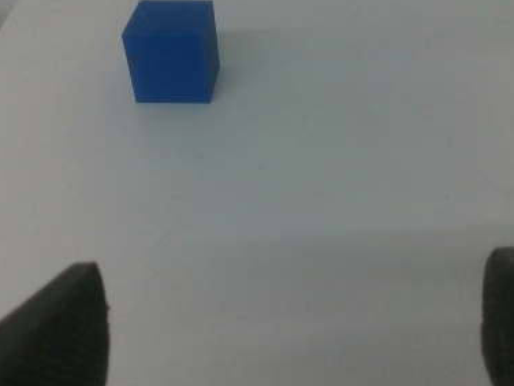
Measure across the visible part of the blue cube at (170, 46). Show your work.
Real size ≈ 6.5 cm
Endpoints: (170, 0), (170, 101)
Apparent size = 101 − 0 = 101 px
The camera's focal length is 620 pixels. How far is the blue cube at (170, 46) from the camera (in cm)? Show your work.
Distance from the camera = focal length × real size ÷ apparent size = 620 × 6.5 ÷ 101 = 39.9 cm
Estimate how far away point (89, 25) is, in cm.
50.0
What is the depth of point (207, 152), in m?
0.360
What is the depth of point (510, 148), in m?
0.352
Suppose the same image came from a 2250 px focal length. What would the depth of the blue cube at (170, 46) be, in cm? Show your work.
Distance from the camera = focal length × real size ÷ apparent size = 2250 × 6.5 ÷ 101 = 144.8 cm
